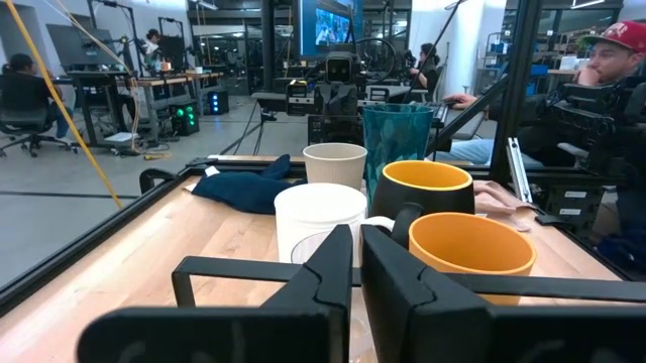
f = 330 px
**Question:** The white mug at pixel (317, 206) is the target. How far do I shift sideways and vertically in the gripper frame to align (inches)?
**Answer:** left 0.7 inches / down 2.6 inches

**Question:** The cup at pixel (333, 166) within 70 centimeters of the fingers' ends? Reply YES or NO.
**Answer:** YES

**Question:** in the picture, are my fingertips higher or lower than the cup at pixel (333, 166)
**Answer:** lower

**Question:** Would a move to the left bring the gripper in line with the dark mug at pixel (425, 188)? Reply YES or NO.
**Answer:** NO

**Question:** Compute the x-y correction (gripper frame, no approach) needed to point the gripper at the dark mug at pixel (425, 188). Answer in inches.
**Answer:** right 3.1 inches / down 1.9 inches

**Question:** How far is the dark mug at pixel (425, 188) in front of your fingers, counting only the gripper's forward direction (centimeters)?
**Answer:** approximately 18.0 centimeters

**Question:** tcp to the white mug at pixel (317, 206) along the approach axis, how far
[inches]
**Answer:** approximately 7.2 inches

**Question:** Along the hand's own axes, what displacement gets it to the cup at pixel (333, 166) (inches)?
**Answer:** left 0.1 inches / down 2.3 inches / forward 10.9 inches

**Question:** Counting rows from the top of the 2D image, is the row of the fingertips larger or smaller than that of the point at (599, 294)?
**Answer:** smaller

